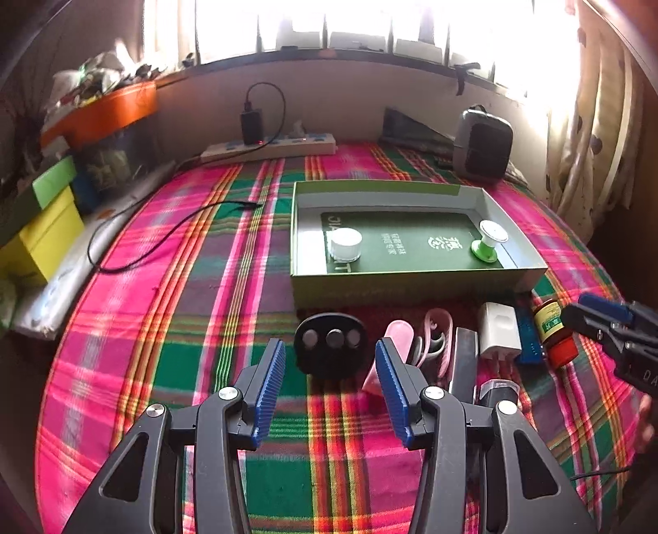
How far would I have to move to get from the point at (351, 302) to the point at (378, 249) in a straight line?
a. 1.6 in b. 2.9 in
b. 2.9 in
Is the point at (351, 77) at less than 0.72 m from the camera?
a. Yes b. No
a. Yes
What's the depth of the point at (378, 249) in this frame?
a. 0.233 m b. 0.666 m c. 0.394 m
a. 0.233 m
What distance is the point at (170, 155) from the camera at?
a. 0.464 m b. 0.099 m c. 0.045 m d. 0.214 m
a. 0.464 m
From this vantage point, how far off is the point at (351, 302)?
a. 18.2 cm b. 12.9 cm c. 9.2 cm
a. 18.2 cm
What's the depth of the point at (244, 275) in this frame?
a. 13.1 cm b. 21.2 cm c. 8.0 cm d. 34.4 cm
b. 21.2 cm
